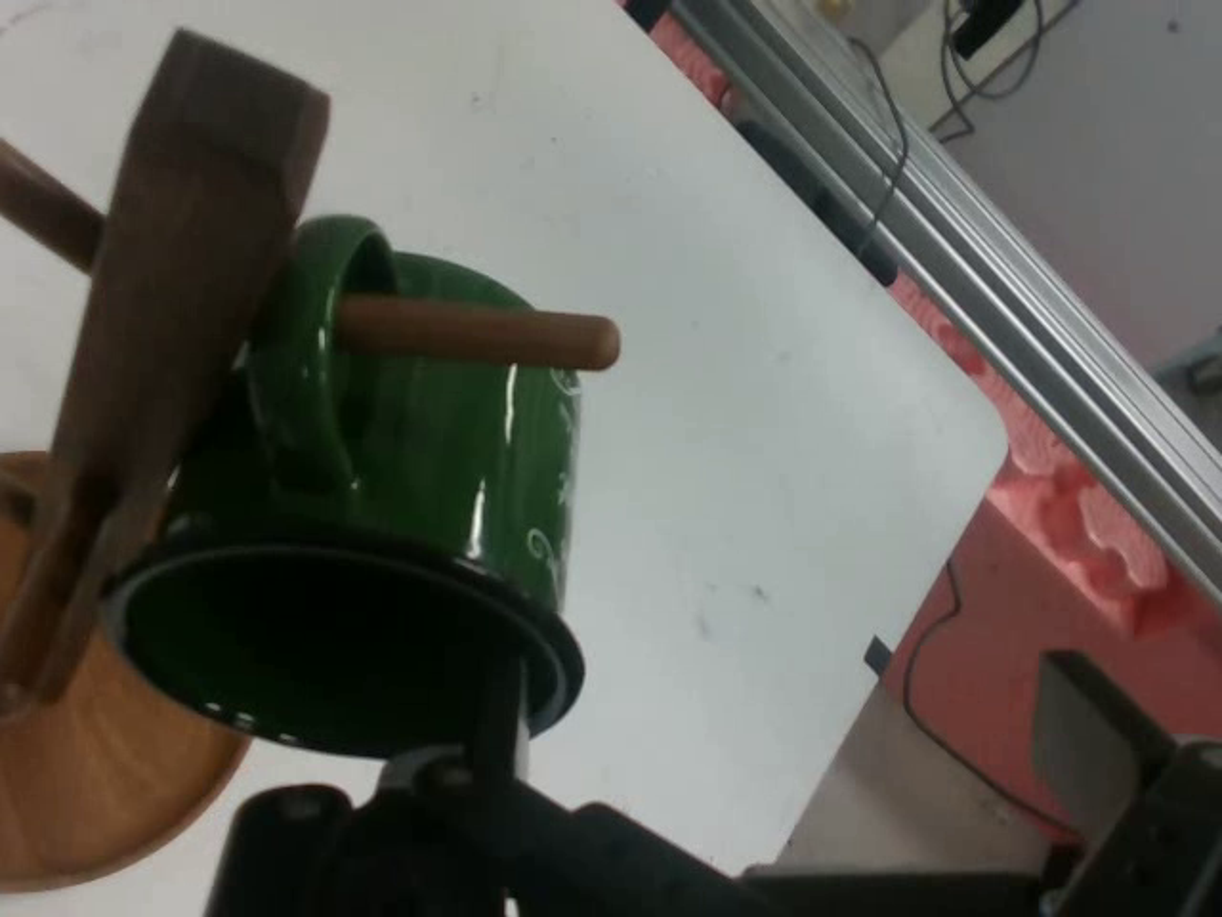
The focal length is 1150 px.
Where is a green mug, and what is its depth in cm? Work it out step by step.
Position in the image: (363, 549)
Endpoints: (208, 424), (559, 609)
Size in the image = √((559 - 208)² + (609 - 424)²) = 397 px
Real size ≈ 7.2 cm
Depth = focal length × real size / size in the image = 1150 × 7.2 / 397 = 20.9 cm
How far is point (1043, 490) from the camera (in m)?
1.068
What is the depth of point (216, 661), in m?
0.244
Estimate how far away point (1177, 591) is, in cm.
105.3
